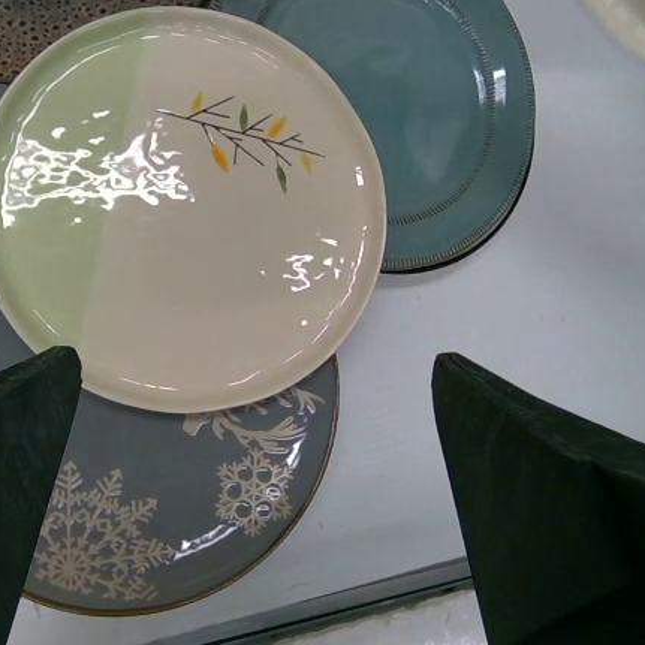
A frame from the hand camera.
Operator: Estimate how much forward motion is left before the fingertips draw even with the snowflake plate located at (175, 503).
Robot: 2.7 centimeters
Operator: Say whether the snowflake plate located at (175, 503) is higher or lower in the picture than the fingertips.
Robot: lower
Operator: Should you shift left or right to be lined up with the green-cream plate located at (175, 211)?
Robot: left
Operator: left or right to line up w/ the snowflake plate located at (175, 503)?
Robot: left
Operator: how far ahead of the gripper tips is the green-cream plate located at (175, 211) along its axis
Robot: 14.2 centimeters
